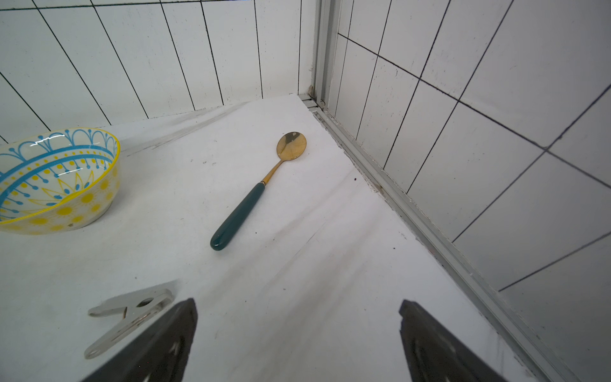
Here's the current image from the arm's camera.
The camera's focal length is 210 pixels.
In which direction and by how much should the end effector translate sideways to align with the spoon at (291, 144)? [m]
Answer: left by 0.012
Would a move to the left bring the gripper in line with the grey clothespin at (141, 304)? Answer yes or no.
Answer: yes
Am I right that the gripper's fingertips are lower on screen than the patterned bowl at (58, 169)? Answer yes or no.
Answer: yes
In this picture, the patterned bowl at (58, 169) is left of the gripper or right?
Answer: left
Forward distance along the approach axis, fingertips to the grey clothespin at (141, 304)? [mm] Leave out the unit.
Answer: 51
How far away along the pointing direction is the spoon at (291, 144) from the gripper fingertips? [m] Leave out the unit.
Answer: 0.228
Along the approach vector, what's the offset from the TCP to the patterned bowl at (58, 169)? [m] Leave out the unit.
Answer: 0.154
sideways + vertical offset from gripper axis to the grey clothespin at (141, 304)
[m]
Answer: left by 0.127, down by 0.064
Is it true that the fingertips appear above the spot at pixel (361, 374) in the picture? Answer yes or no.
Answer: yes
